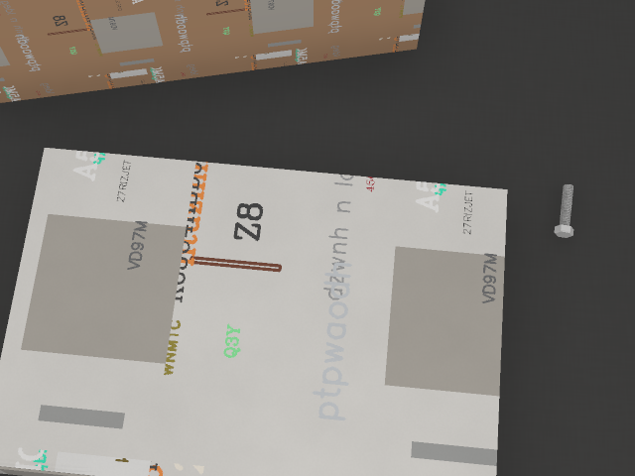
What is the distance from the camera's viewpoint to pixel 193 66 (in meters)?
0.522

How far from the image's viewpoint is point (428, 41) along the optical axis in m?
0.540

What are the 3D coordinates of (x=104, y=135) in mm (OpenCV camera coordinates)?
(-105, -51, 521)

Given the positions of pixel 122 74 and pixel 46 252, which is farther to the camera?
pixel 122 74

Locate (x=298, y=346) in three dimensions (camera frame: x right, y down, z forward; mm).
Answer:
(-9, 48, 466)

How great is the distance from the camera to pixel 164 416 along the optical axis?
0.455 m

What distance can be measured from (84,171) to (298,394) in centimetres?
14.5

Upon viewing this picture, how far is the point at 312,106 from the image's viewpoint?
527 mm

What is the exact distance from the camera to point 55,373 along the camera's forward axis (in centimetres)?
46.1

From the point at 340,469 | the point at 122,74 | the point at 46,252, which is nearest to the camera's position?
the point at 340,469

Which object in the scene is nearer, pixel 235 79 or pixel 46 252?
pixel 46 252

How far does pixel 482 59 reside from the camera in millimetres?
537

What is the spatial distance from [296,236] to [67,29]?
138 millimetres

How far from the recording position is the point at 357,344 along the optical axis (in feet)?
1.529

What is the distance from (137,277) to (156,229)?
0.95 inches

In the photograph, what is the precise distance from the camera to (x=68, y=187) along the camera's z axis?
49.2 centimetres

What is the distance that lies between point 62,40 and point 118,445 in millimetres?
184
